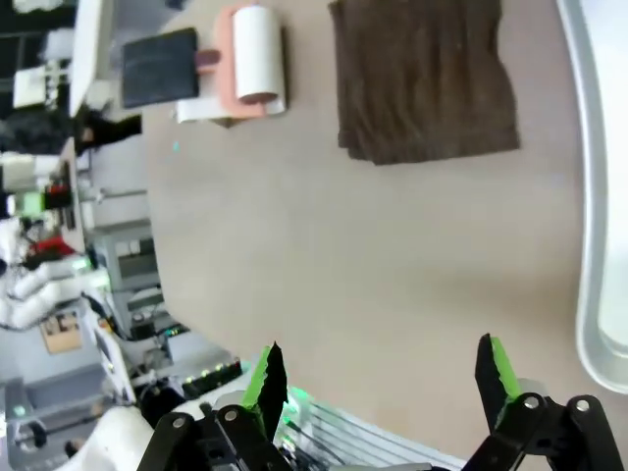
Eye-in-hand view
1. Depth estimate for the spot at x=554, y=434, please. Answer in cm.
6.8
2. For this image, determine the depth of the spot at x=312, y=312. Answer in cm.
40.1
3. Which is the far one, the spot at x=485, y=44 or the spot at x=414, y=427?
spot at x=414, y=427
4. Estimate the true distance between the spot at x=312, y=312 and the spot at x=554, y=434. Answer in cm.
33.9
5. Distance of the spot at x=229, y=333 from the lens? Answer in cm.
55.5
6. From the camera, how far is the spot at x=415, y=198? Answer in cm.
28.5
7. Work out how far the spot at x=415, y=198 is from the spot at x=182, y=50. Answer in cm.
26.8
8. Camera-to-spot at x=182, y=50 range? Answer in cm.
30.8
